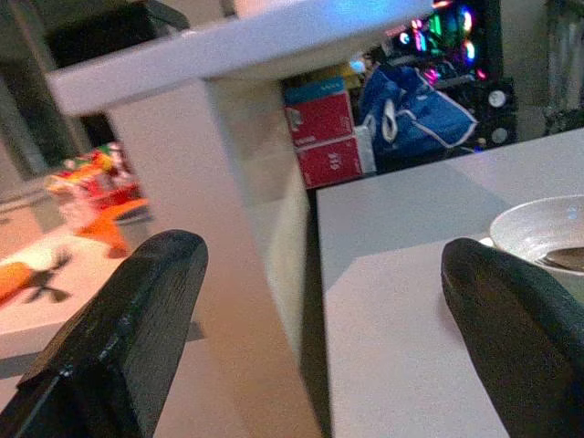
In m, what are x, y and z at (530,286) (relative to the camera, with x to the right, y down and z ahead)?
(0.043, 0.012, 0.068)

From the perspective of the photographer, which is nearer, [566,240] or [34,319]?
[566,240]

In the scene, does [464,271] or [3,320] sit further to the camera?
[3,320]

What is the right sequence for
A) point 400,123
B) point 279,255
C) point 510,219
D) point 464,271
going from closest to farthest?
point 464,271 < point 510,219 < point 279,255 < point 400,123

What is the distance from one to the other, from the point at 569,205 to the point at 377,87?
67.5 cm

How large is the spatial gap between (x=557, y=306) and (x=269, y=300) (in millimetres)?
346

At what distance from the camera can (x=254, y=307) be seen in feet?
1.305

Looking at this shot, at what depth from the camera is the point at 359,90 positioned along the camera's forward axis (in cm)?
105.2

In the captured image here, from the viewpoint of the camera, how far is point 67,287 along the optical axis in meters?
0.546

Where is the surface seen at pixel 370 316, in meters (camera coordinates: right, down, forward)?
(0.080, 0.105, 0.401)

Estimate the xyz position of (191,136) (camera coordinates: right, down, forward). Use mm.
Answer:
(-97, -75, 341)

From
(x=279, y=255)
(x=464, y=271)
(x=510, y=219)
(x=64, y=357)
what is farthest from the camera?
(x=279, y=255)

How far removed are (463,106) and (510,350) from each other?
1.223 meters

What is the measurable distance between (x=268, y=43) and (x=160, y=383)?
296 mm

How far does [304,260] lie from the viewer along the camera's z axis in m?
0.633

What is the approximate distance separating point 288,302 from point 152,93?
27.2 cm

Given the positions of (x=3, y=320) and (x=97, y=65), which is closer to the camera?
(x=97, y=65)

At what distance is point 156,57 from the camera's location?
319 millimetres

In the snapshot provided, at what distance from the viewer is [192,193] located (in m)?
0.359

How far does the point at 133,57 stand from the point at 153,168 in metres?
0.098

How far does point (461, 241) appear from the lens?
9.1 centimetres

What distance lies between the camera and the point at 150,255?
0.260 ft

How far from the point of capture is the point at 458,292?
9.2cm
